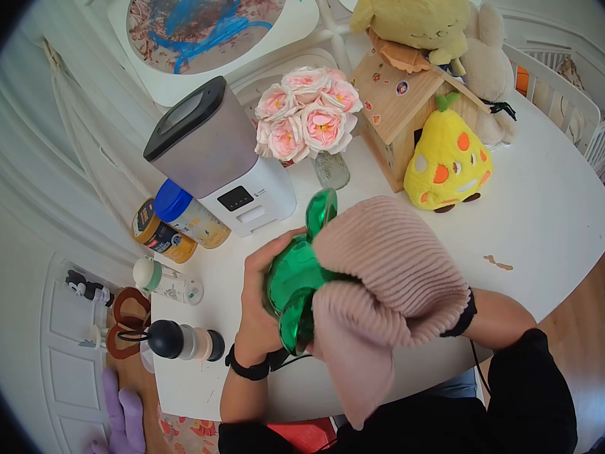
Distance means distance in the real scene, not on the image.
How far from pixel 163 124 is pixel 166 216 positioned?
0.200 meters

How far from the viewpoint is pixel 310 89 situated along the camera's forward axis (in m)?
0.308

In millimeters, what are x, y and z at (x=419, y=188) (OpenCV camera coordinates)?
(201, -66, 363)

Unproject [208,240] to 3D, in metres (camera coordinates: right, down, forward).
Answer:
(-0.238, 0.035, 0.559)

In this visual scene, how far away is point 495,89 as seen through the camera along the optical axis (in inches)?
10.55

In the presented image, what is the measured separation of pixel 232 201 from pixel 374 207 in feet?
1.207

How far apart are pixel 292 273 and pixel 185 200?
1.191 ft

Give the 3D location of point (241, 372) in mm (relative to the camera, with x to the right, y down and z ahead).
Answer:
(-83, 192, 259)

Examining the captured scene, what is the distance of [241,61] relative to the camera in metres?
0.426

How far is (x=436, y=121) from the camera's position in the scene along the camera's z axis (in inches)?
11.57

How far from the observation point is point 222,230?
22.41 inches

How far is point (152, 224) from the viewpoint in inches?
19.07

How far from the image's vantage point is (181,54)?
0.383 meters

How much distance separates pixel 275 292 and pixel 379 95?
373 millimetres

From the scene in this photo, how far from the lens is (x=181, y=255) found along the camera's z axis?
59.6cm

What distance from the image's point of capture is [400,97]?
1.025ft

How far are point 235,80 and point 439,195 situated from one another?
513 mm

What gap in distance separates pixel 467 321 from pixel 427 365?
0.173 m
